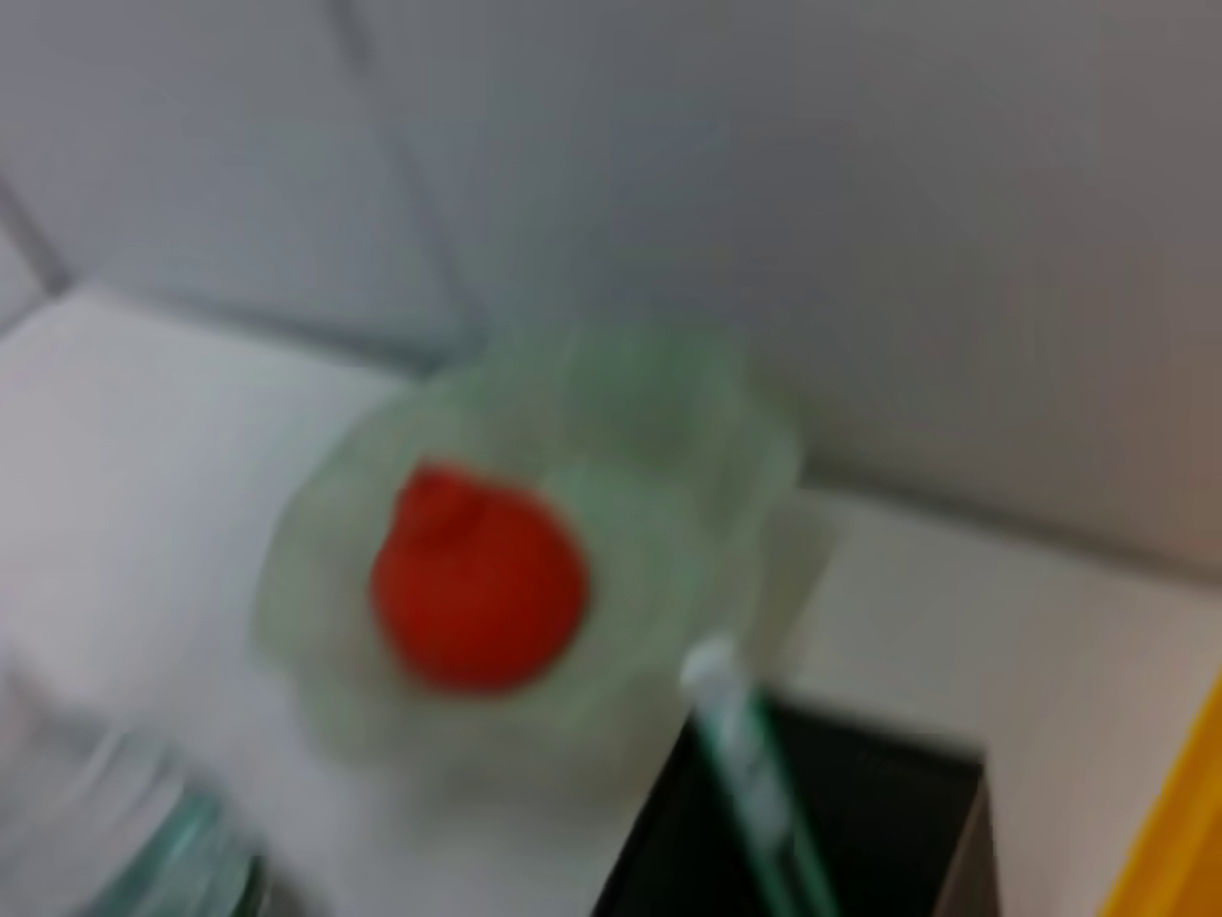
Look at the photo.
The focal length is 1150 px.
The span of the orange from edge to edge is 0.082 m.
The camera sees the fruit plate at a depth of 0.467 m.
